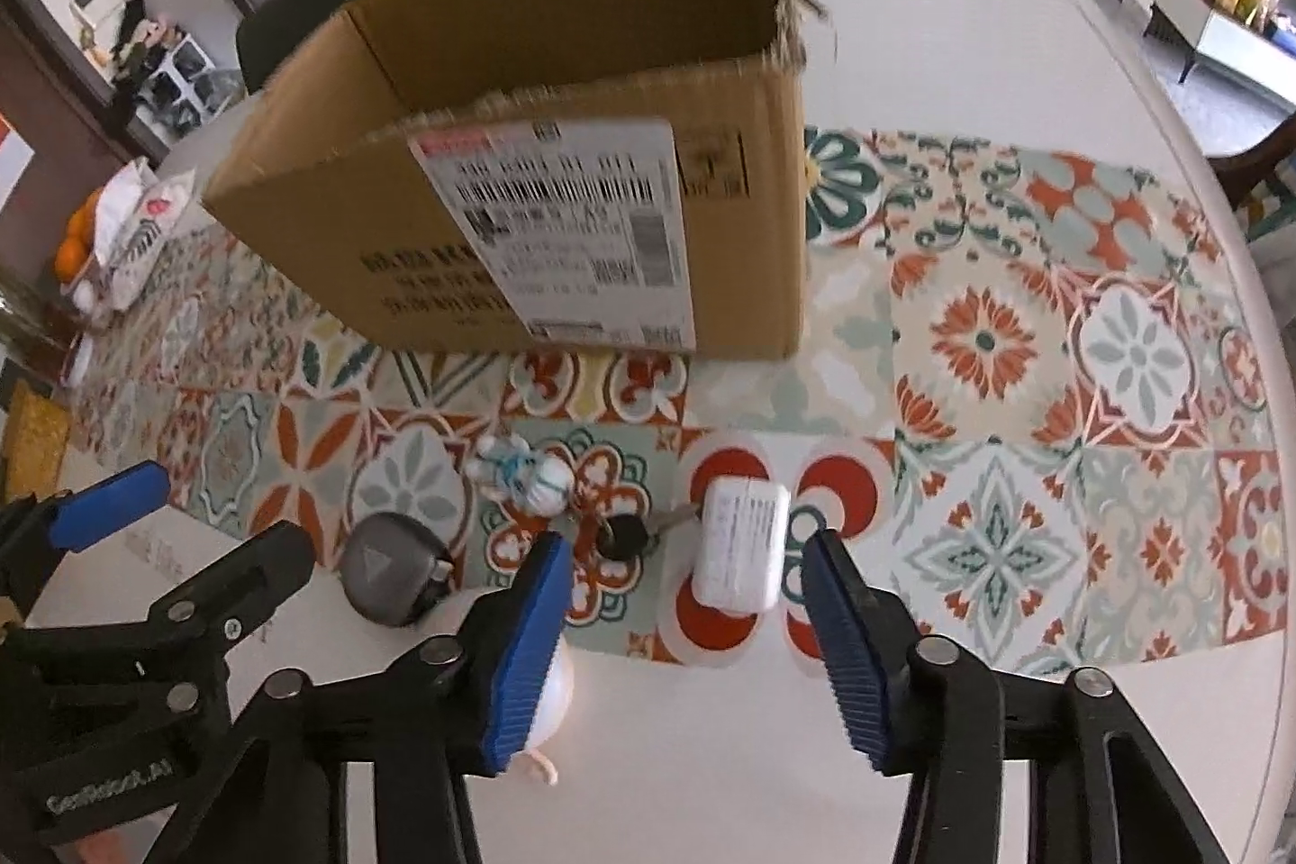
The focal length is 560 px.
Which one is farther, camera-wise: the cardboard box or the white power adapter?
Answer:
The cardboard box is further away.
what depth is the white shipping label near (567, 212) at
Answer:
Depth: 15.8 centimeters.
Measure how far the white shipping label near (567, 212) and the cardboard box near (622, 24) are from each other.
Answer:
That's roughly 14.3 centimeters.
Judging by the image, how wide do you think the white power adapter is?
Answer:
roughly 2.7 centimeters
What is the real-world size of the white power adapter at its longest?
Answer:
I'd put the white power adapter at 4.4 centimeters.
